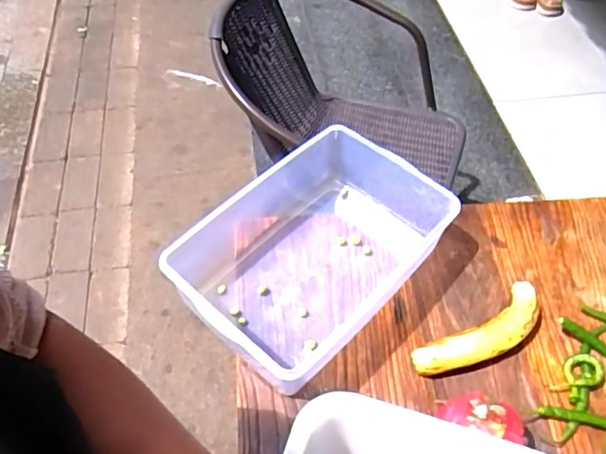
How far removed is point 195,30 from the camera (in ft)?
6.88

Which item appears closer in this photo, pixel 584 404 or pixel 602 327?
pixel 584 404

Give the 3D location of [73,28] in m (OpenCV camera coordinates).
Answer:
(-0.882, -0.761, 2.128)

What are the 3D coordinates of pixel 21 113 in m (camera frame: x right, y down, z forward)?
(-0.974, -0.394, 1.916)

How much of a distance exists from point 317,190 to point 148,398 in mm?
486

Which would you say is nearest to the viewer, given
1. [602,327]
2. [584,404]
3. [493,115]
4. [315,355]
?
[315,355]

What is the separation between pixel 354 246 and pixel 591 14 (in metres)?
2.12

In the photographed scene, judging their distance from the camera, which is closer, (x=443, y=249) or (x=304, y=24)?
(x=443, y=249)

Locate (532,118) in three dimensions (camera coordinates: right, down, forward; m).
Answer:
(0.796, -0.378, 1.922)

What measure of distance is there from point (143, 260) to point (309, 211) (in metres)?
0.91

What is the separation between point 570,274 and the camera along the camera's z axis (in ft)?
2.41

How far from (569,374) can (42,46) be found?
2137 mm

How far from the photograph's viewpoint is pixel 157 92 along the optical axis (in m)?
1.91

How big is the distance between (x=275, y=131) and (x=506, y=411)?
64.1 centimetres

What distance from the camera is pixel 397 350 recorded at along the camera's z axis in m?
0.66

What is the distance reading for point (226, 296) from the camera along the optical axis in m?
0.69

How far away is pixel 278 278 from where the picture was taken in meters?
0.71

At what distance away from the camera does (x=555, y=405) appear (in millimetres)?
622

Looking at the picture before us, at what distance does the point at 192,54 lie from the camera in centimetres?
195.9

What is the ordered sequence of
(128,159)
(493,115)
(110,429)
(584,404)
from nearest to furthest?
(110,429) → (584,404) → (128,159) → (493,115)

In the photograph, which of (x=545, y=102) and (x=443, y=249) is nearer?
(x=443, y=249)

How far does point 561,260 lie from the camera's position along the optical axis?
74.7cm

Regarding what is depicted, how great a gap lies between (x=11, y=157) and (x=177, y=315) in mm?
850
